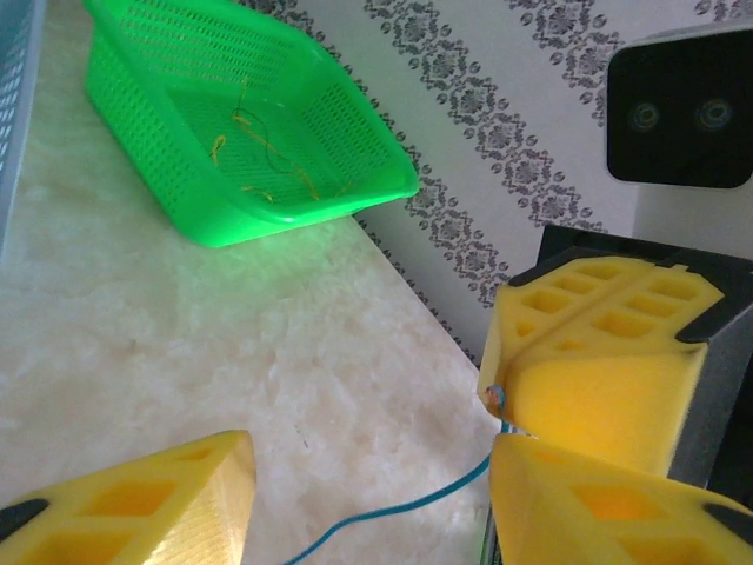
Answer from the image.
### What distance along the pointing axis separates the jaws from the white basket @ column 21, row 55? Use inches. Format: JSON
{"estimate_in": 9.9}

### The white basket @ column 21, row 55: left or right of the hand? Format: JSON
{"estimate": "left"}

